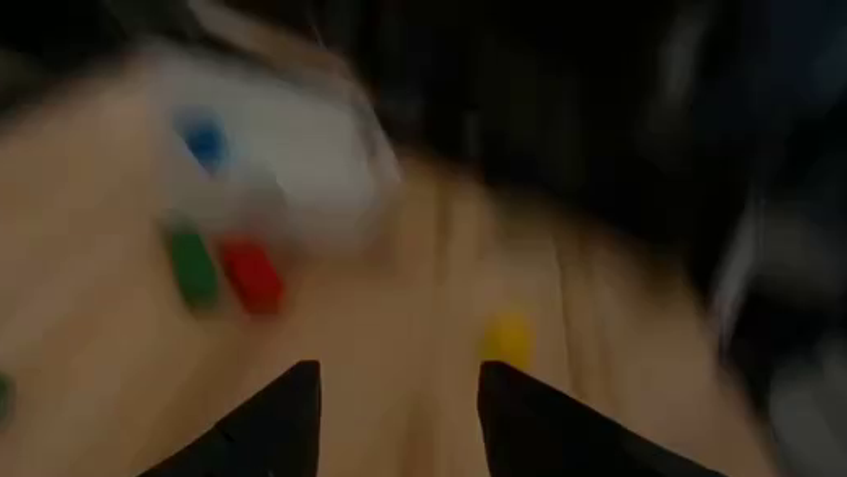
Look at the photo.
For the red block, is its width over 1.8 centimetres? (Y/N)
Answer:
Y.
